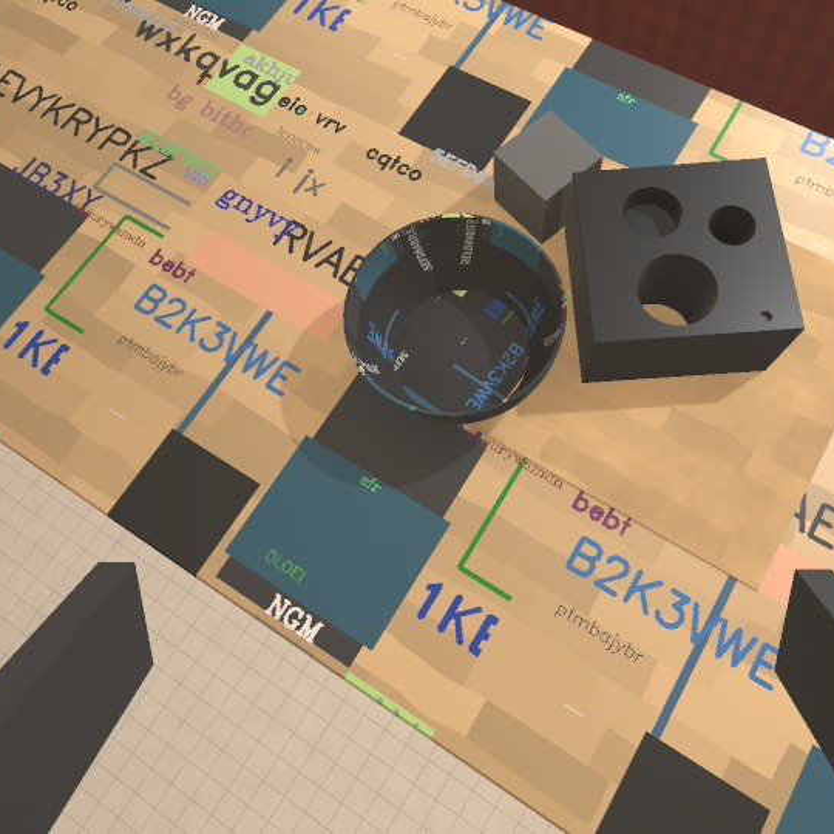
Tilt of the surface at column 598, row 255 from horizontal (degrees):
0
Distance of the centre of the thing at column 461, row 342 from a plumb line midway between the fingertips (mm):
188
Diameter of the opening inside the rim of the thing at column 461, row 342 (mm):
131
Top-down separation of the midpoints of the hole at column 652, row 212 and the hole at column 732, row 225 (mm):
49
